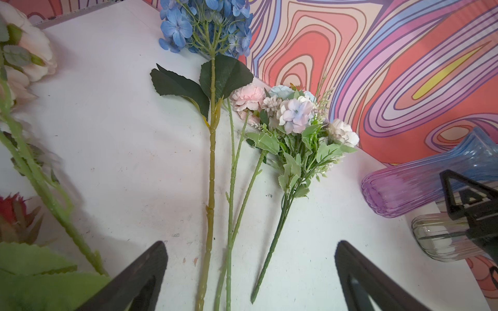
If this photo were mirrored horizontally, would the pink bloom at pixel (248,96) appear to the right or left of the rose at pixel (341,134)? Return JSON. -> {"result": "right"}
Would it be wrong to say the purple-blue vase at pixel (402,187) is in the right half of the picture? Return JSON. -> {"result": "no"}
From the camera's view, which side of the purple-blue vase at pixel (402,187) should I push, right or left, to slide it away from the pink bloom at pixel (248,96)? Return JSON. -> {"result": "left"}
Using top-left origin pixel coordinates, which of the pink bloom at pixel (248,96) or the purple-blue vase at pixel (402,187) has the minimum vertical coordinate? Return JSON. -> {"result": "the pink bloom"}
